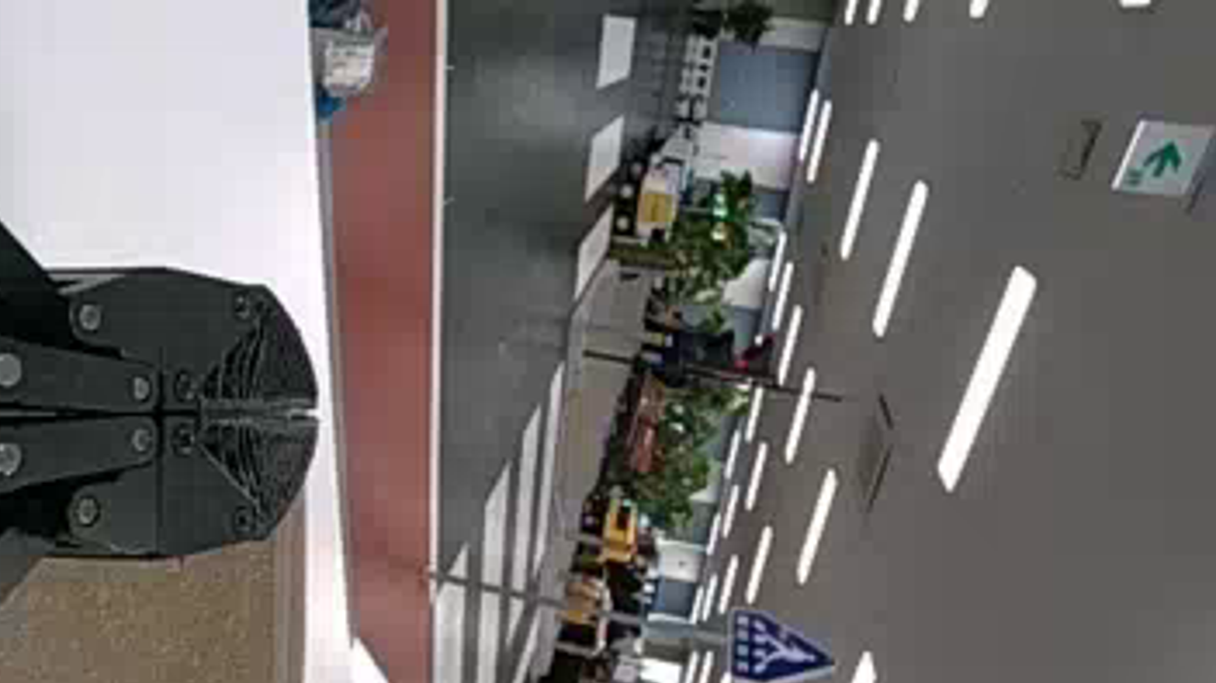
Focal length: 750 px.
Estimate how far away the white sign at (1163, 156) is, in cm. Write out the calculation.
Actual span ~ 23.4 cm
Endpoints: (1160, 196), (1167, 123)
Span in pixels = sqrt((1167 - 1160)**2 + (196 - 123)**2) = 73 px
Distance from the camera = focal length * actual span / span in pixels = 750 * 23.4 / 73 = 240.4 cm
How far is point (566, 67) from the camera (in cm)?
502.5
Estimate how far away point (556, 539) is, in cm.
833.5
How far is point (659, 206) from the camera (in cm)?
876.8
